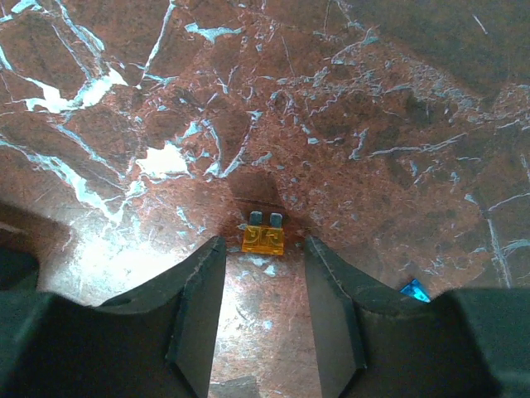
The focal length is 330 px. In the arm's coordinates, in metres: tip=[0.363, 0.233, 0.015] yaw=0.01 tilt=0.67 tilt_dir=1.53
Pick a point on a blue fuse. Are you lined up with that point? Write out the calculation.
Blue fuse: pixel (415, 289)
Going straight down, the gripper lands at: (254, 241)
Gap right in the image ≈ 0.078 m
Gap up in the image ≈ -0.027 m
Image right, in the arm's axes = (cos(yaw), sin(yaw)) = (cos(0.01), sin(0.01)) = (1.000, 0.010)
Image up, in the arm's axes = (-sin(yaw), cos(yaw)) = (-0.010, 1.000)
Move = gap right · image right + gap up · image up = 0.078 · (1.000, 0.010) + (-0.027) · (-0.010, 1.000) = (0.078, -0.026) m
Target = tip + move = (0.363, 0.233) + (0.078, -0.026) = (0.441, 0.207) m
Length of the move = √(0.078² + (-0.026)²) = 0.082 m
Lined up (within 0.02 m)? 0.082 ≥ 0.02, so no
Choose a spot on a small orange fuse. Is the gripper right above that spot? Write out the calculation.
Small orange fuse: pixel (262, 240)
Going straight down, the gripper lands at: (254, 241)
Gap right in the image ≈ 0.003 m
Gap up in the image ≈ 0.000 m
Image right, in the arm's axes = (cos(yaw), sin(yaw)) = (cos(0.01), sin(0.01)) = (1.000, 0.010)
Image up, in the arm's axes = (-sin(yaw), cos(yaw)) = (-0.010, 1.000)
Move = gap right · image right + gap up · image up = 0.003 · (1.000, 0.010) + 0.000 · (-0.010, 1.000) = (0.003, 0.000) m
Target = tip + move = (0.363, 0.233) + (0.003, 0.000) = (0.366, 0.233) m
Length of the move = √(0.003² + 0.000²) = 0.003 m
Lined up (within 0.02 m)? 0.003 < 0.02, so yes
